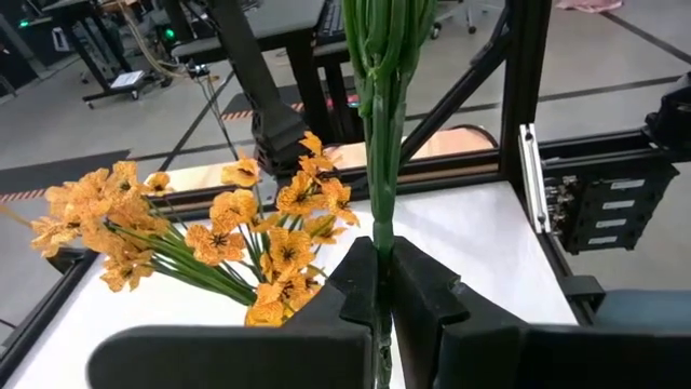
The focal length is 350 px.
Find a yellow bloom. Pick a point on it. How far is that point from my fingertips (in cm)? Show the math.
Where the fingertips would meet: pixel (380, 259), depth ≈ 11.0 cm
Yellow bloom: pixel (219, 244), depth ≈ 21.9 cm
Ahead = object depth - fingertip depth = 21.9 - 11.0 = 10.9 cm
Right of the fingertips ≈ -9.1 cm
Down from the fingertips ≈ 1.0 cm
Distance = √(ahead² + right² + down²) = √(10.9² + (-9.1)² + 1.0²) = 14.2 cm
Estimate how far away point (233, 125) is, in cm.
292.9
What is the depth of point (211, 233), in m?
0.221
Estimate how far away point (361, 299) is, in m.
0.068
